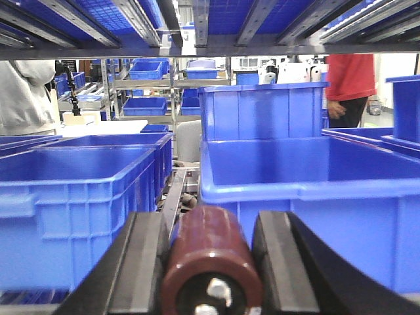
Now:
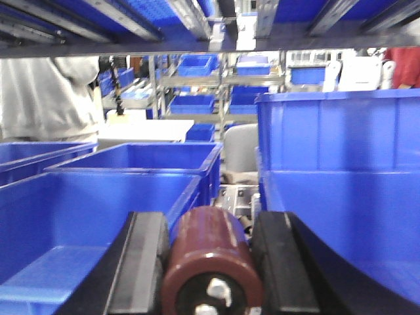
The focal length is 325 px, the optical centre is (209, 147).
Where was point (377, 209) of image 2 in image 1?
[277, 165]
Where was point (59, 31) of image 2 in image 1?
[28, 37]
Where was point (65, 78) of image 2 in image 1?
[24, 78]
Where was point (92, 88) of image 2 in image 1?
[48, 90]
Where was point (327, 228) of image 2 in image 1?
[245, 180]
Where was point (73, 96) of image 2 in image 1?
[31, 95]
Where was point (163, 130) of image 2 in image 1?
[118, 128]
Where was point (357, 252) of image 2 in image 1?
hidden
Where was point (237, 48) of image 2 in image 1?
[182, 54]
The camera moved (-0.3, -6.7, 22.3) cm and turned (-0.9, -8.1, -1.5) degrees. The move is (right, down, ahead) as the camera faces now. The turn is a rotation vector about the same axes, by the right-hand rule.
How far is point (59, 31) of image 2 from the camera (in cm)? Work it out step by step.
Match in image 1: (28, 37)
Lens distortion: small
With the camera's turn undone = (28, 37) rotated by (0.9, 8.1, 1.5) degrees = (86, 35)
Shift in x = 86 - 59 = 27 px
Pixels from centre = 86 - 209 = -123 px
Depth = (focal length × move right - pixels from centre × move ahead) / shift = (325 × (-0.3) - (-123) × 22.3) / 27 = (-97.5 - (-2742.9)) / 27 = 2645.4 / 27 = 98.0 cm
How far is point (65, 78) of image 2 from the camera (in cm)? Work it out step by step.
Match in image 1: (24, 78)
Lens distortion: small
With the camera's turn undone = (24, 78) rotated by (0.9, 8.1, 1.5) degrees = (82, 73)
Shift in x = 82 - 65 = 17 px
Pixels from centre = 82 - 209 = -127 px
Depth = (focal length × move right - pixels from centre × move ahead) / shift = (325 × (-0.3) - (-127) × 22.3) / 17 = (-97.5 - (-2832.1)) / 17 = 2734.6 / 17 = 160.9 cm
